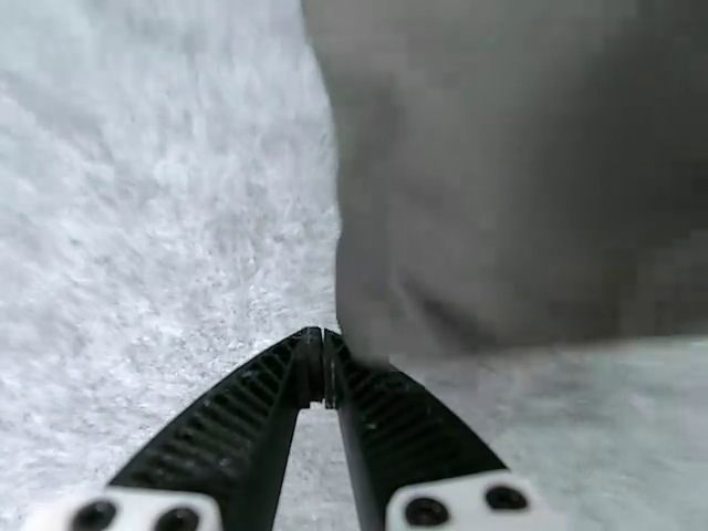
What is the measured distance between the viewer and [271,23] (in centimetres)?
11.6

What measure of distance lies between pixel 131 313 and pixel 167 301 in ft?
0.046

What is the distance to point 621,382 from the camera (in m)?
0.171

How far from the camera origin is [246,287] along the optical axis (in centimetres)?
15.7

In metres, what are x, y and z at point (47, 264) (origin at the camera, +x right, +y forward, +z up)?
(-0.091, 0.156, -0.002)

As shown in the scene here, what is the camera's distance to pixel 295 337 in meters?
0.128

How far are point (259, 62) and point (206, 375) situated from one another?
0.356 ft

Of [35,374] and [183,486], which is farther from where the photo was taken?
[35,374]

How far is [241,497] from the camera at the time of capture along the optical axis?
77 mm

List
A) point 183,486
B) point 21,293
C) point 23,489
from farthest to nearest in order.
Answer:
point 23,489 → point 21,293 → point 183,486

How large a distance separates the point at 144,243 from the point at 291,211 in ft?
0.151

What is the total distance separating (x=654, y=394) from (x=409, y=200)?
11.6 cm

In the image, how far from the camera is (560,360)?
0.167 meters

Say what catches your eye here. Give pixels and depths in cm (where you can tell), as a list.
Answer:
- counter [133, 167]: 13.8 cm
- dark shirt [497, 167]

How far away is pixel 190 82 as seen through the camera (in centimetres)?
12.5

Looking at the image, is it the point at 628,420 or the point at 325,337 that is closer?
the point at 325,337

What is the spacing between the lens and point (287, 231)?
14.6 cm

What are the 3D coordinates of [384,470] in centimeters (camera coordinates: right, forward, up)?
(0.7, 8.3, -3.5)
